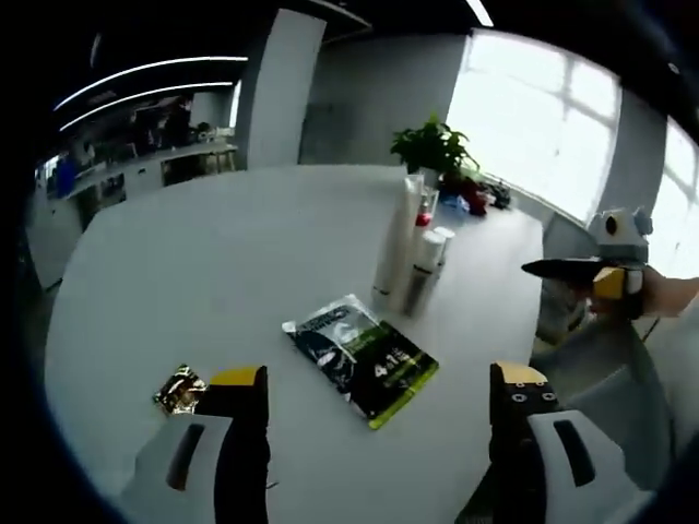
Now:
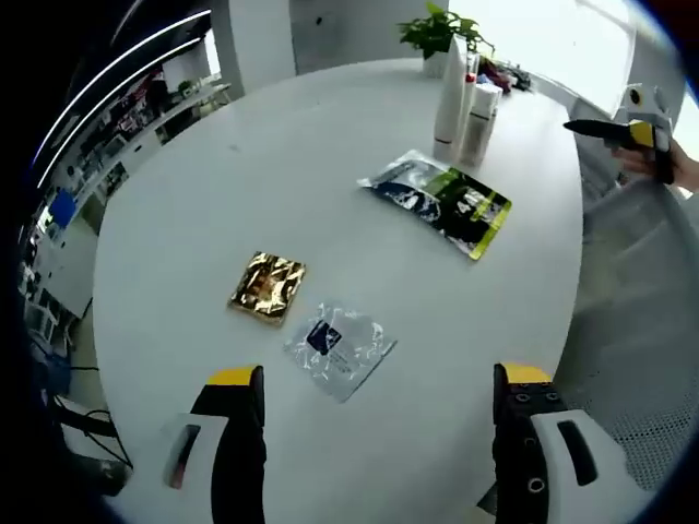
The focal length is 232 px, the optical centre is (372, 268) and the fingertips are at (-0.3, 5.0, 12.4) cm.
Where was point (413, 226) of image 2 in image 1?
[320, 385]
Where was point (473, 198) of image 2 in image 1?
[395, 359]
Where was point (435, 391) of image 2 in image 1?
out of view
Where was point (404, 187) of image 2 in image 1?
[325, 340]
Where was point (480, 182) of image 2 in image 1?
[409, 340]
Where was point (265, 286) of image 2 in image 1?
[183, 398]
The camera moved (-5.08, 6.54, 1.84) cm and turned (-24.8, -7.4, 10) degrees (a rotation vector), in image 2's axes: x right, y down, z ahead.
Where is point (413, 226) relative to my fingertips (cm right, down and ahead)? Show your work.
Same point in image 1: (320, 385)
Lens distortion: too large to triangulate
Depth: about 22.5 cm
Right of the camera: about 4.1 cm
Down from the camera: about -4.2 cm
Offset = (right, down, depth) - fingertips = (4.1, -4.2, 22.5) - (-0.3, 5.0, 12.4) = (4.4, -9.2, 10.1) cm
Between the fingers? no
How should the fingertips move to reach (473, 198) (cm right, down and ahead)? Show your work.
Same point in image 1: (395, 359)
Lens distortion: too large to triangulate
Depth: about 24.4 cm
Right of the camera: about 11.8 cm
Down from the camera: about -8.3 cm
Offset = (right, down, depth) - fingertips = (11.8, -8.3, 24.4) - (-0.3, 5.0, 12.4) = (12.1, -13.3, 12.0) cm
Between the fingers? no
